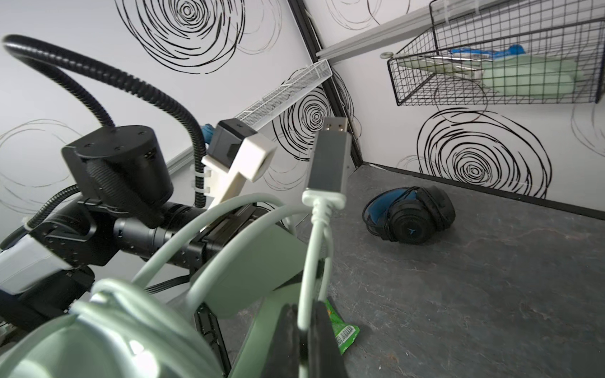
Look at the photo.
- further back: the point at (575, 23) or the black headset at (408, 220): black headset at (408, 220)
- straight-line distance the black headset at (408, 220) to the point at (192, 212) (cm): 46.9
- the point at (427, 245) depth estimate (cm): 57.2
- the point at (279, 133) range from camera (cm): 83.2
